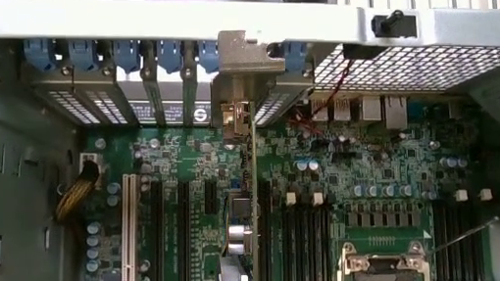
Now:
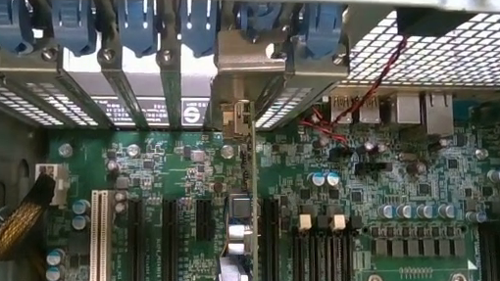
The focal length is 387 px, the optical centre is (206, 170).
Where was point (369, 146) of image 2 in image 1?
[342, 138]
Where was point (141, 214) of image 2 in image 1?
[161, 194]
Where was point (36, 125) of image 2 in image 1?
[79, 124]
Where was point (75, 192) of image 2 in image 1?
[108, 176]
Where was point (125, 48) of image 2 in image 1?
[159, 67]
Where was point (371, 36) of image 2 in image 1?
[331, 57]
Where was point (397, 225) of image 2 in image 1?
[366, 202]
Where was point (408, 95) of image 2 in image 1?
[371, 98]
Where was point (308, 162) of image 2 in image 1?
[294, 152]
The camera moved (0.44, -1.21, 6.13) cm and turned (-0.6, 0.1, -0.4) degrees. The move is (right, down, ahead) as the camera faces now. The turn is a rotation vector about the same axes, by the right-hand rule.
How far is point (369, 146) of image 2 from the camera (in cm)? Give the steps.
Same point in image 1: (342, 138)
Lens distortion: small
Corrected for the turn = (342, 138) rotated by (0.6, -0.1, 0.4) degrees = (342, 135)
Shift in x = 342 - 369 = -27 px
Pixels from centre = 342 - 206 = 136 px
Depth = (focal length * move right - pixels from centre * move ahead) / shift = (387 * 0.44 - 136 * 6.13) / (-27) = (170.28 - 833.68) / (-27) = -663.4 / (-27) = 24.6 cm
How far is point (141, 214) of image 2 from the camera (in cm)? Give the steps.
Same point in image 1: (161, 194)
Lens distortion: small
Corrected for the turn = (161, 194) rotated by (0.6, -0.1, 0.4) degrees = (160, 190)
Shift in y = 190 - 214 = -24 px
Pixels from centre = 190 - 170 = 20 px
Depth = (focal length * move down - pixels from centre * move ahead) / shift = (387 * (-1.21) - 20 * 6.13) / (-24) = (-468.27 - 122.6) / (-24) = -590.87 / (-24) = 24.6 cm
